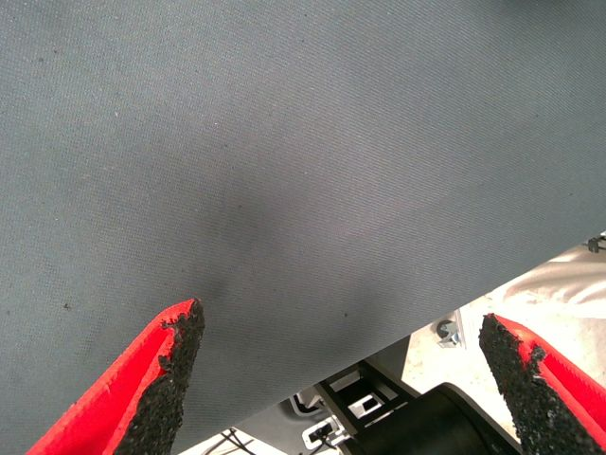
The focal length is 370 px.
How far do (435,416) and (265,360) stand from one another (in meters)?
0.358

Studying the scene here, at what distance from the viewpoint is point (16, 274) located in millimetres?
122

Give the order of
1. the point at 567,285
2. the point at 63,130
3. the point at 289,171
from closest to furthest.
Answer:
the point at 63,130
the point at 289,171
the point at 567,285

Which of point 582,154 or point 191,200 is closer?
point 191,200

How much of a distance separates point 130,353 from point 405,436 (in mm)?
433

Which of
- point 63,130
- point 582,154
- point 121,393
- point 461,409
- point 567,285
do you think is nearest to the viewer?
point 121,393

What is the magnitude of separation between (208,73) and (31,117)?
0.057 meters

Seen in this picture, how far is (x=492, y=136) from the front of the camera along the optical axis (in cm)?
17.9

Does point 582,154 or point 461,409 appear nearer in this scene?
point 582,154

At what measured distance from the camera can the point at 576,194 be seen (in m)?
0.207

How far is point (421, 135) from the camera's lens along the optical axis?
0.165 meters

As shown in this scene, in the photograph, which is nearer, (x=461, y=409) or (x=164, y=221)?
(x=164, y=221)

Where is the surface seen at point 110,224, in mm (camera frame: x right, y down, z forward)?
(-70, -2, 129)

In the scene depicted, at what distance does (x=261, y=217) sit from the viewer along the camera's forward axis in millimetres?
147

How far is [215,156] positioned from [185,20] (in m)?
0.046

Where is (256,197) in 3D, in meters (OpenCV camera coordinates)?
(-0.021, -0.013, 0.145)

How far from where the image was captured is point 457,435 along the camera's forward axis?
0.410m

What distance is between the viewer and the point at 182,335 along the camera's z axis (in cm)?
8.2

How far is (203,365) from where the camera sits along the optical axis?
0.151 meters

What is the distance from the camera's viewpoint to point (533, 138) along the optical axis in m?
0.188

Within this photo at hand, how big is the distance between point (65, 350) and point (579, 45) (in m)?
0.271

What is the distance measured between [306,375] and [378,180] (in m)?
0.095

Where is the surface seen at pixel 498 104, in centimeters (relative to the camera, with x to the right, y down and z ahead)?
(9.1, -6.1, 17.6)
